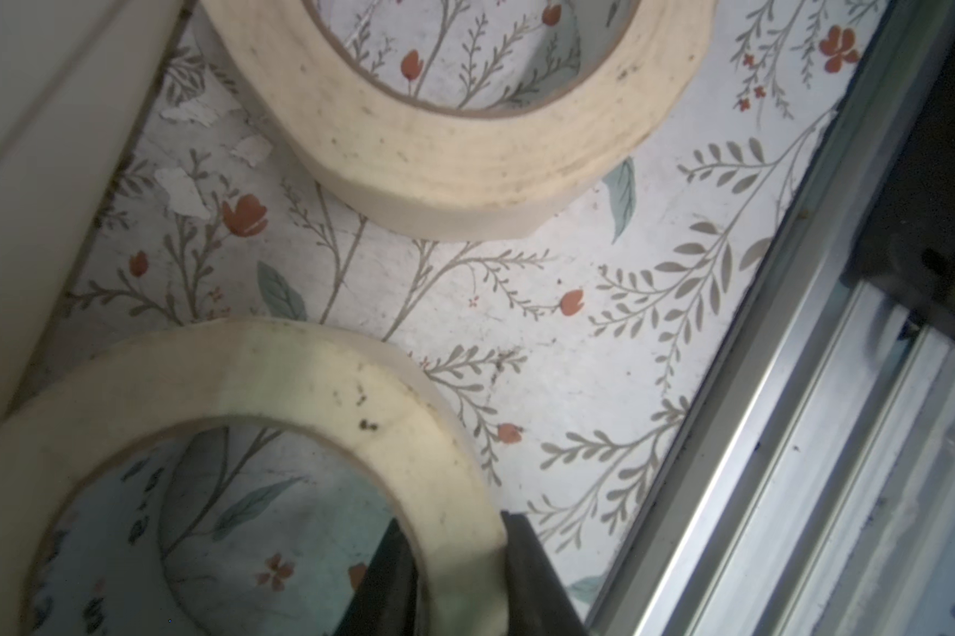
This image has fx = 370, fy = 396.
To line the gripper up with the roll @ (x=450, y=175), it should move 1 mm to the left and 79 mm up.
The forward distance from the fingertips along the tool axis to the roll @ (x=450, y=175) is 26 mm.
